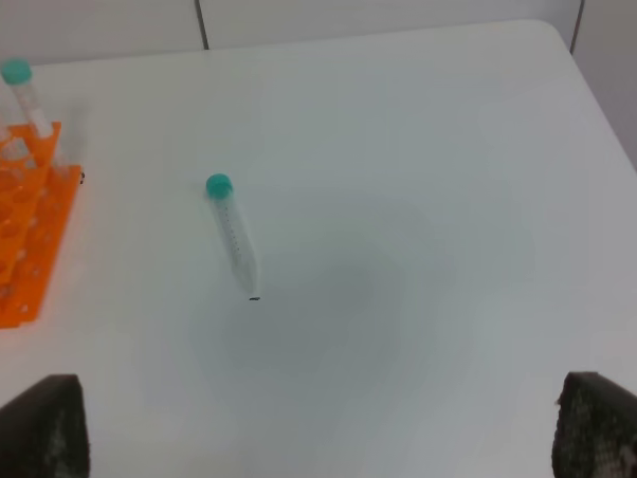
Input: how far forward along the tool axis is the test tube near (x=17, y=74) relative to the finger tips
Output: Estimated 38.7 centimetres.
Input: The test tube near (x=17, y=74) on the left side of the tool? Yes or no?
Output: yes
